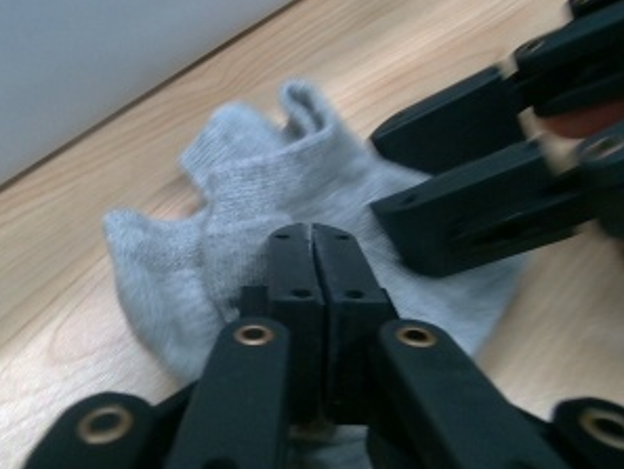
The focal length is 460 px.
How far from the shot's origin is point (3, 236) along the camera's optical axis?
4.78 inches

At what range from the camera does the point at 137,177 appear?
0.139 m

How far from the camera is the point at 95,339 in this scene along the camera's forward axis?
108mm

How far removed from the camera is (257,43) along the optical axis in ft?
0.614

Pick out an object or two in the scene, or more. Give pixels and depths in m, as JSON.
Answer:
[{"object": "small grey sock", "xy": [240, 215], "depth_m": 0.096}]

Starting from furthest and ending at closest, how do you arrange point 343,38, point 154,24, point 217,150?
point 343,38, point 154,24, point 217,150

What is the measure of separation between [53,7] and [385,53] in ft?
0.415

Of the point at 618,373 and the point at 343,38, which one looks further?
the point at 343,38

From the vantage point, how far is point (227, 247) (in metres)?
0.093

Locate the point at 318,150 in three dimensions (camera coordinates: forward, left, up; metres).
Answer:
(0.103, -0.001, 0.019)

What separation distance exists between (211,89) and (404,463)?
0.145 meters

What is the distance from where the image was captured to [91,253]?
0.400 feet

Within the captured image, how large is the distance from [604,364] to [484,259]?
5.0 centimetres

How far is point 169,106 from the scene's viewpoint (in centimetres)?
15.9

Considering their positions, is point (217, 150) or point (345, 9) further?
point (345, 9)

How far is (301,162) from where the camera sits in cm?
10.1

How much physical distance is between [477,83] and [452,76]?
0.224ft

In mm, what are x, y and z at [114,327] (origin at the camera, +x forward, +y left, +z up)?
(111, 50, -23)
